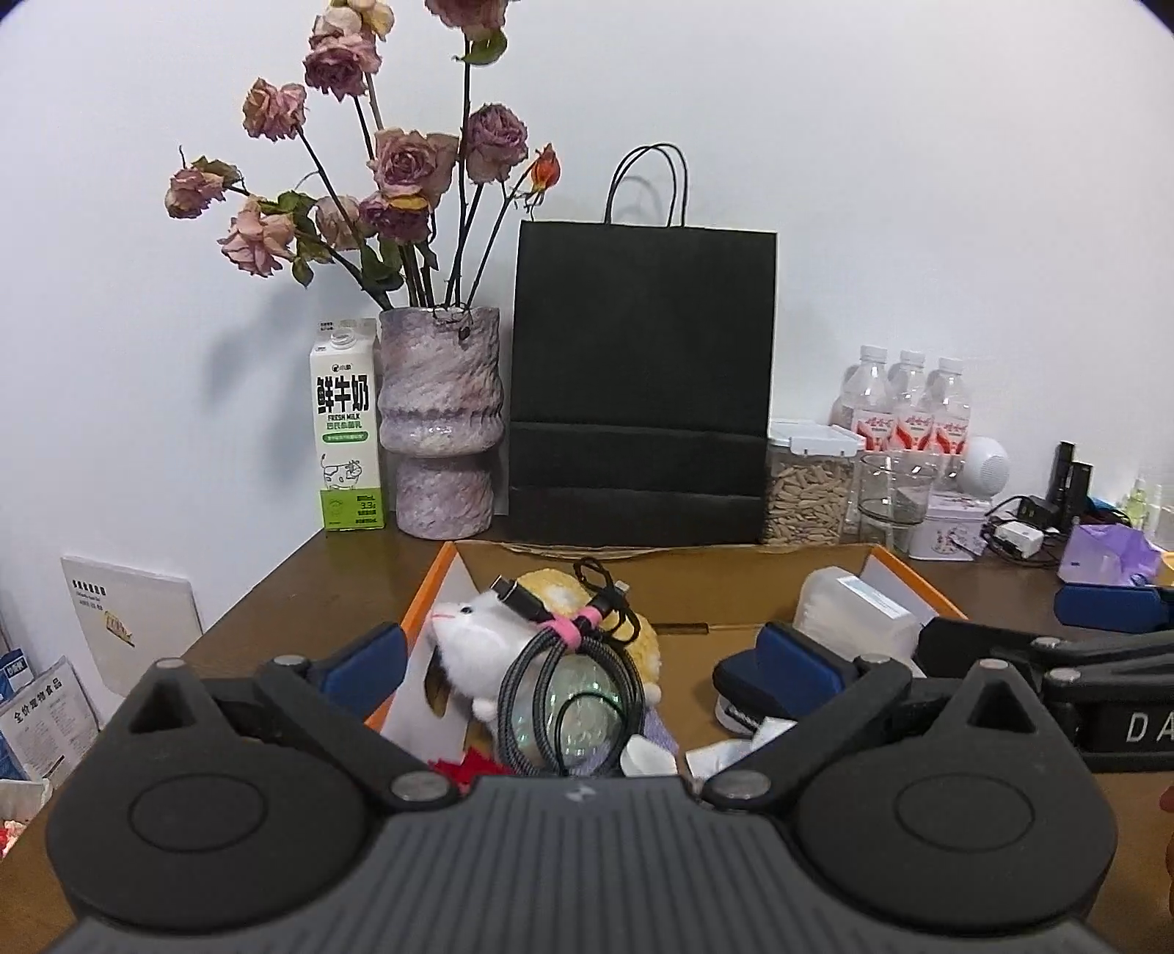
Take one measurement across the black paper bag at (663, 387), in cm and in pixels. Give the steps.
Physical size ~ 25.4 cm
Endpoints: (511, 380), (770, 393)
Size in the image = sqrt((770 - 511)**2 + (393 - 380)**2) = 259 px
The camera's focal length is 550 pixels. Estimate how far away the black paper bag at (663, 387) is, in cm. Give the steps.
Distance from the camera = focal length * physical size / size in the image = 550 * 25.4 / 259 = 53.9 cm
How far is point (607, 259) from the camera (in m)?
0.494
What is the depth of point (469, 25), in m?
0.293
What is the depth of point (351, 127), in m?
0.539
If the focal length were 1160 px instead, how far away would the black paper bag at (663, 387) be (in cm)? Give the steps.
Distance from the camera = focal length * physical size / size in the image = 1160 * 25.4 / 259 = 113.8 cm
